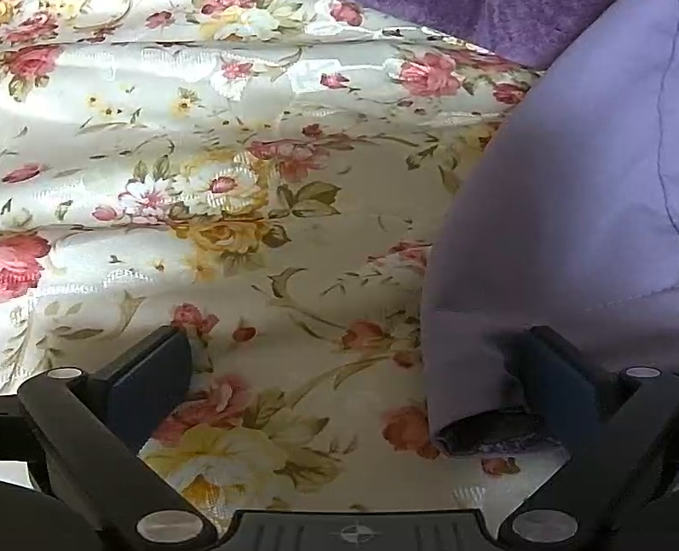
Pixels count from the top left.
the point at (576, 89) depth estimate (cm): 15.8
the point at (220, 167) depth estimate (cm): 17.7
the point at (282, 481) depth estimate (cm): 12.8
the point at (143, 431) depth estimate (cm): 11.5
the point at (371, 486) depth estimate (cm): 12.8
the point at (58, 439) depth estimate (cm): 8.1
